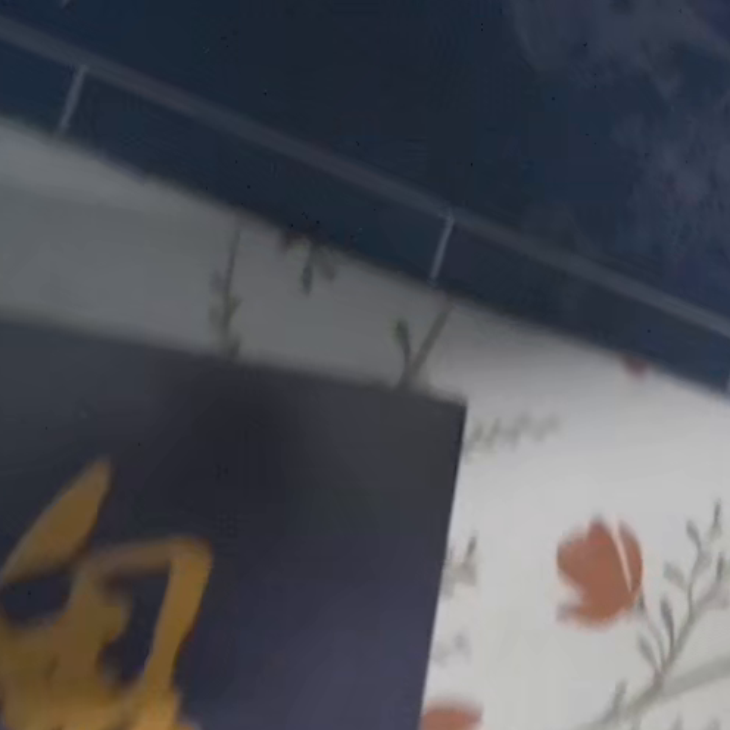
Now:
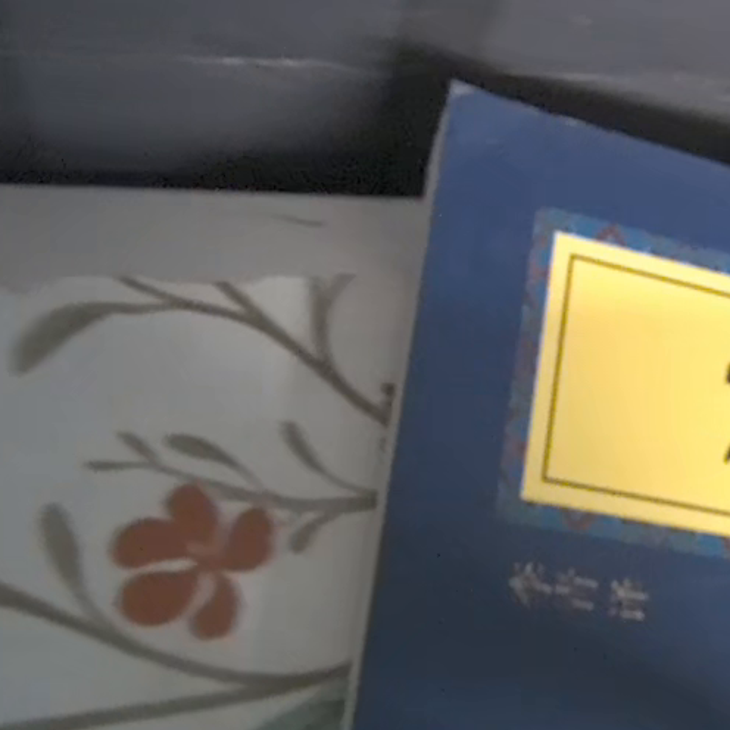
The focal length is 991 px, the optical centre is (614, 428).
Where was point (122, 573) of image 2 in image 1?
out of view
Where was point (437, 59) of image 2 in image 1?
out of view
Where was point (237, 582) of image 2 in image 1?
out of view
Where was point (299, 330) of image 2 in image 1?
out of view
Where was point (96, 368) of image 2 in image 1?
out of view
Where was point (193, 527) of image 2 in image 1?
out of view
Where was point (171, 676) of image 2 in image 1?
out of view
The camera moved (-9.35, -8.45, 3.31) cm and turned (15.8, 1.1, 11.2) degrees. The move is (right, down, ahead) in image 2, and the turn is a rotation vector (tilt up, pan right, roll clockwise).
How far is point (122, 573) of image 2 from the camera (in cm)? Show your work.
Match in image 1: out of view, so can't triangulate
Depth ≈ 10.5 cm
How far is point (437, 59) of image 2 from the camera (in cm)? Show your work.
Match in image 1: out of view, so can't triangulate
Depth ≈ 13.1 cm
